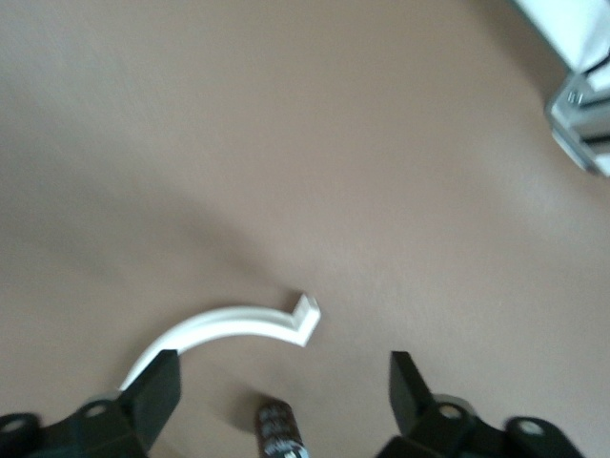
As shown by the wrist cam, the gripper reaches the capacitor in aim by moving down.
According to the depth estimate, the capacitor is 9 in from the camera.
